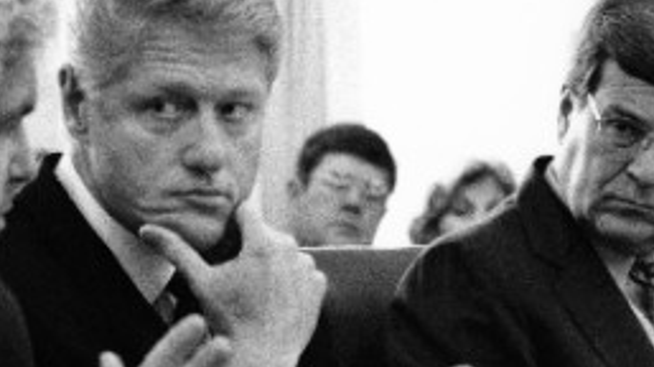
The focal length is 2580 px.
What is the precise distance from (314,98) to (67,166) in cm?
481

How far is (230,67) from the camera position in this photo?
3050 millimetres

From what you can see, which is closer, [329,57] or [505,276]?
[505,276]

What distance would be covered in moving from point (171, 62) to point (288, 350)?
0.37 metres

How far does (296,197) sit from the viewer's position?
694cm

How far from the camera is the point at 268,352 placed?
9.99 ft

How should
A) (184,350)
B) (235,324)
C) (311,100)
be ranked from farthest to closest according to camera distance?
(311,100), (235,324), (184,350)

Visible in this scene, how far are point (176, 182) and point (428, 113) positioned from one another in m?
5.38

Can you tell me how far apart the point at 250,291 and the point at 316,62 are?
4.89m

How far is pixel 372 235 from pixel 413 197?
144 cm

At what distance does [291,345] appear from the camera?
10.1ft

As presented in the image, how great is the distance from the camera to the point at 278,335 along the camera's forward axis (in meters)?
3.07

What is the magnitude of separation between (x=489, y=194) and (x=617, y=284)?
12.2 feet

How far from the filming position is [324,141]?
692cm

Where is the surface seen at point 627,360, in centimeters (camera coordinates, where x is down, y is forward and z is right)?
(22, 328, 38)

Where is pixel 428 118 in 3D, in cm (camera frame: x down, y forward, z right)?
(-21, 839, 33)

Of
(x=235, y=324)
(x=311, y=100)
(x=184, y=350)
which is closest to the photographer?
(x=184, y=350)

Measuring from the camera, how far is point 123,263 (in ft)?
9.86

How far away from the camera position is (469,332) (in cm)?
320

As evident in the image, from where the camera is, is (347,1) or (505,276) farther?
(347,1)

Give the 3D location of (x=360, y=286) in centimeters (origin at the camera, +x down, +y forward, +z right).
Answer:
(14, 340, 4)

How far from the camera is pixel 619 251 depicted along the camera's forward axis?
11.2 ft

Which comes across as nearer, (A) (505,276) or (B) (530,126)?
(A) (505,276)
